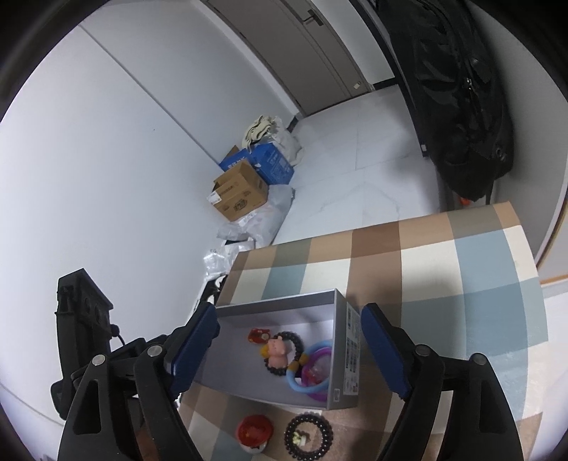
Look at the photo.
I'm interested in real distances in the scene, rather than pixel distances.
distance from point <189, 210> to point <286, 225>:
53 cm.
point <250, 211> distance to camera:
115 cm.
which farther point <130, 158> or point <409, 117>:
Point <409, 117>.
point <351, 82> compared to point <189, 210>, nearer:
Point <189, 210>.
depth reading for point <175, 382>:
6 cm.
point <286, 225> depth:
113 cm.
